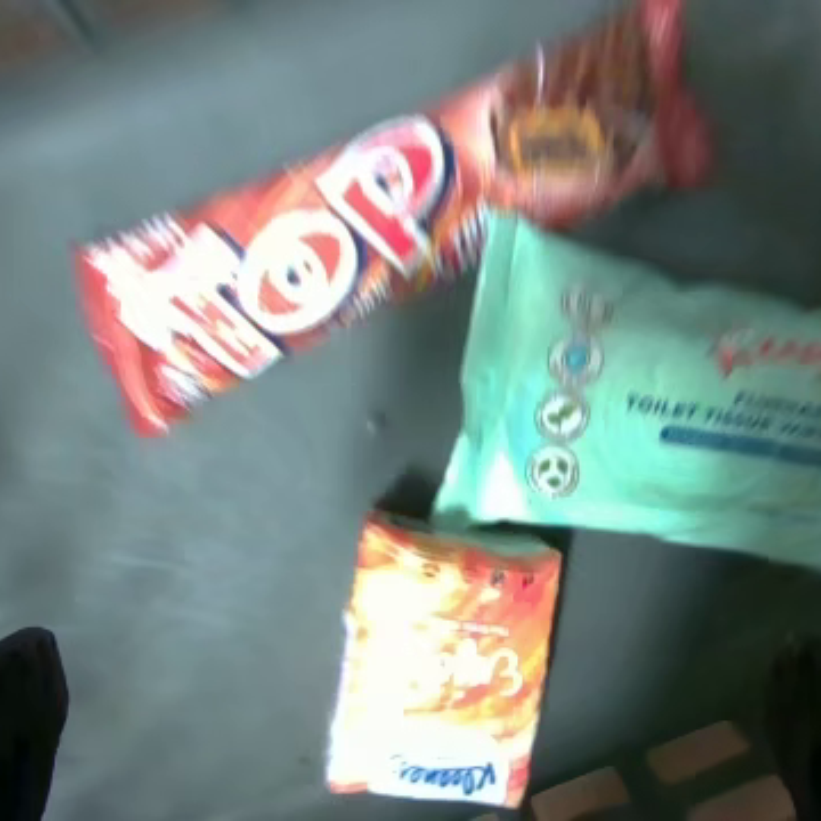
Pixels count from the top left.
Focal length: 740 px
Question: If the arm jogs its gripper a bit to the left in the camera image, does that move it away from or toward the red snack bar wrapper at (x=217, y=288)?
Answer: toward

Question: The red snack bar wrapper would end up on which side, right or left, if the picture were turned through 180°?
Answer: right

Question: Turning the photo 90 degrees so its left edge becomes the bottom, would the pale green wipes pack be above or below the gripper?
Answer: above

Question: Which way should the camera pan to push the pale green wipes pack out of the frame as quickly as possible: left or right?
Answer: left

